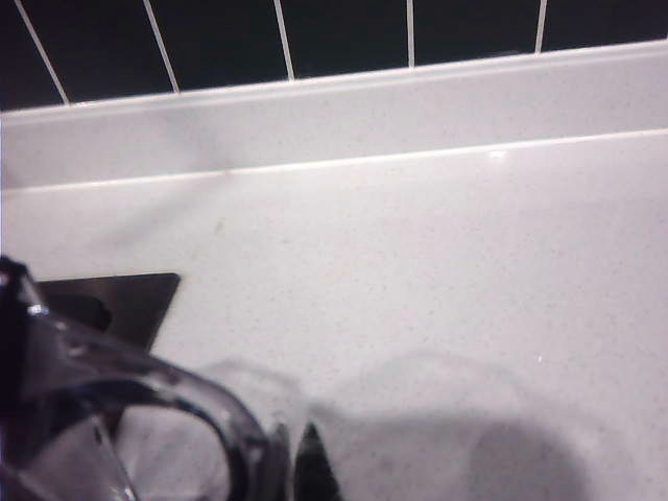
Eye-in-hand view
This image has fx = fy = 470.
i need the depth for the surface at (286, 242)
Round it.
Roughly 11 inches.
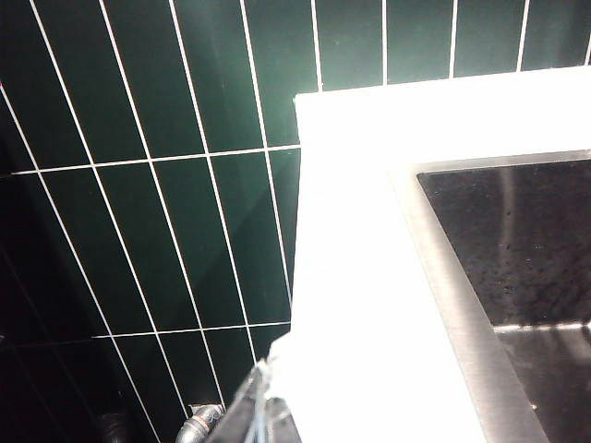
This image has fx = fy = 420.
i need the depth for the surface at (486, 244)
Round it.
Roughly 17 inches.
